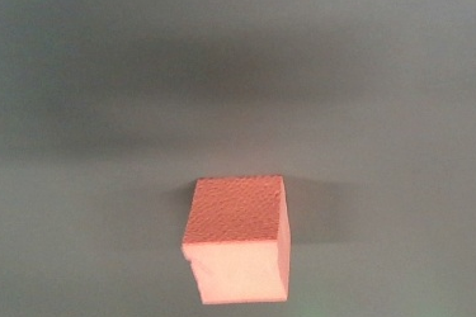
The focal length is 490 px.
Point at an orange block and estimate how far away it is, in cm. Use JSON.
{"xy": [238, 239], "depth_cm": 30.1}
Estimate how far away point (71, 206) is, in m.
0.363
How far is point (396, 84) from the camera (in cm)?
28.9
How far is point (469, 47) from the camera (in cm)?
27.3
